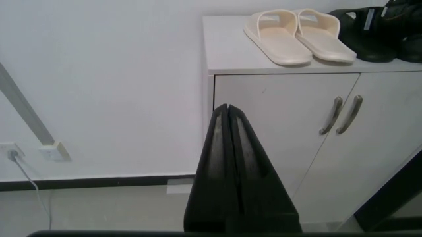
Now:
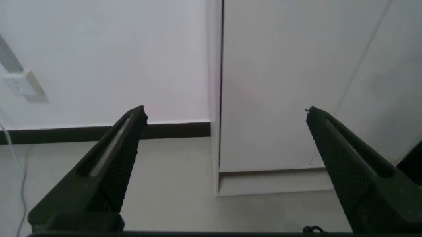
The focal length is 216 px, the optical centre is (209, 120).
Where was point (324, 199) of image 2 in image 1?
out of view
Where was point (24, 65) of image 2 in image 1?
[55, 138]
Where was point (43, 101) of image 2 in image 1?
[67, 161]
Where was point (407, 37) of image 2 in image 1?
[329, 170]
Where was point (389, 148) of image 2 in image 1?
[329, 212]
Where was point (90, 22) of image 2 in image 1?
[111, 115]
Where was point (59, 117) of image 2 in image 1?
[79, 171]
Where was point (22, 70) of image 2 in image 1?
[53, 142]
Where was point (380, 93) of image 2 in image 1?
[317, 191]
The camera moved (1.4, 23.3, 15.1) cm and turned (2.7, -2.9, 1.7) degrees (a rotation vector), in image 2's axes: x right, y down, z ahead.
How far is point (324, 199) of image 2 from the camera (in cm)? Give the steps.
Match in image 1: out of view, so can't triangulate
Estimated depth ~ 54.1 cm
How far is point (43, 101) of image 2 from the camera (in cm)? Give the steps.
Match in image 1: (67, 161)
Lens distortion: small
Without the rotation = (67, 161) rotated by (-2.7, 2.9, -1.7) degrees = (82, 174)
Parallax in y = 174 - 101 = 73 px
Pixels from centre = 174 - 120 = 54 px
Depth = (focal length * move down - pixels from centre * move ahead) / parallax = (216 * 23.3 - 54 * 15.1) / 73 = (5032.8 - 815.4) / 73 = 4217.4 / 73 = 57.8 cm
